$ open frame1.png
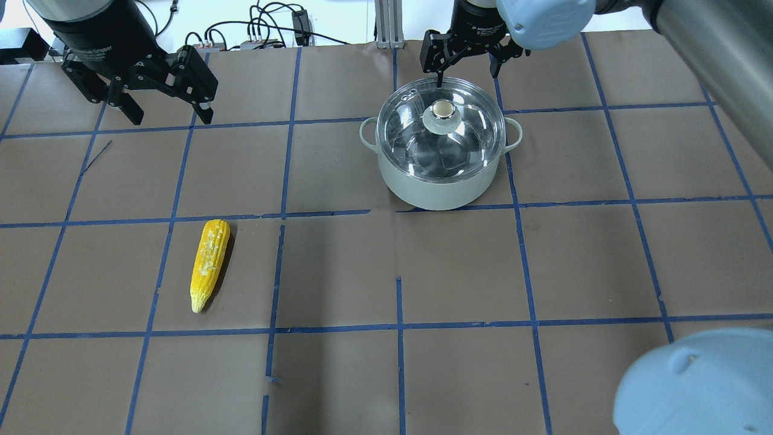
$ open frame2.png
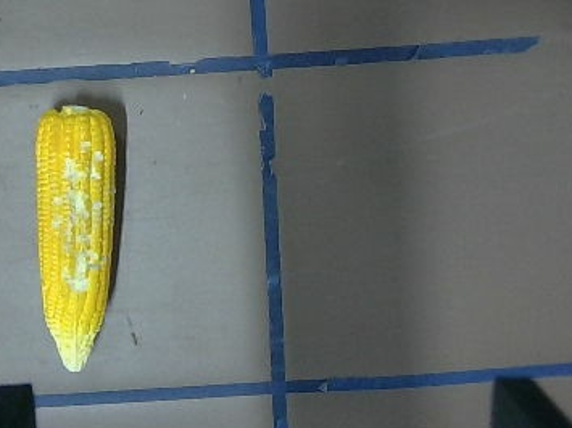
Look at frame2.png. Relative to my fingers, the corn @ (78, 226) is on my left.
